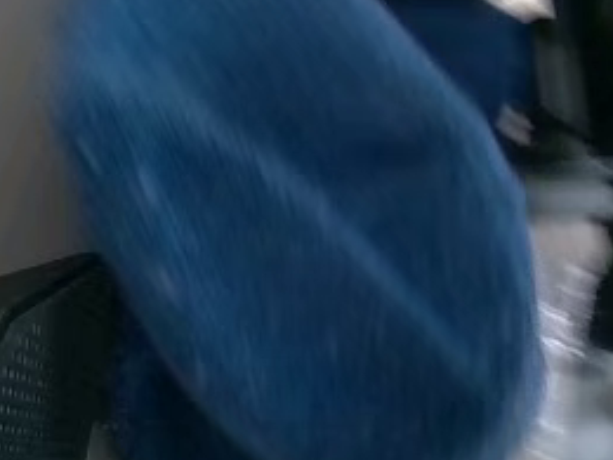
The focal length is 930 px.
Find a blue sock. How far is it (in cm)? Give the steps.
Pixel: (293, 284)
Edges: (85, 219), (498, 147)
Size in the image = √((498 - 85)² + (219 - 147)²) = 419 px
True size ≈ 4.9 cm
Depth = focal length · true size / size in the image = 930 · 4.9 / 419 = 10.9 cm
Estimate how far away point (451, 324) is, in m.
0.101
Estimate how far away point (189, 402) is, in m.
0.102
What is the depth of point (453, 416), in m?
0.097
